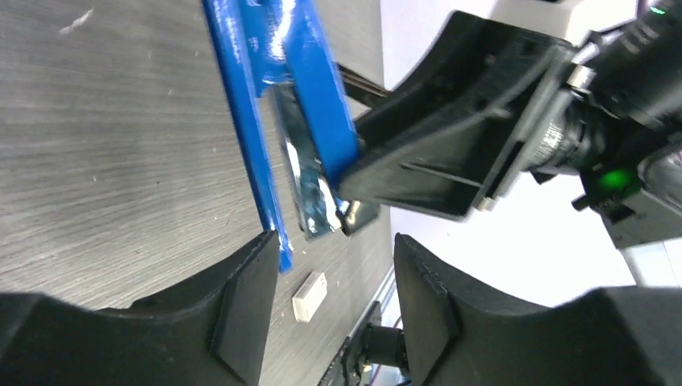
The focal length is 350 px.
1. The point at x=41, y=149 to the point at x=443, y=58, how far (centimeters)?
20.7 centimeters.
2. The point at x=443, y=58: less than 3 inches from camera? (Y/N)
N.
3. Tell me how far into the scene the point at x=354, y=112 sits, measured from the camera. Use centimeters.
49.6 centimeters.
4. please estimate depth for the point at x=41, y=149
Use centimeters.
16.0 centimeters.
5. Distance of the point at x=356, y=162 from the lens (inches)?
6.8 inches.
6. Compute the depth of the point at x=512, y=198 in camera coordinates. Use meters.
0.765 meters.
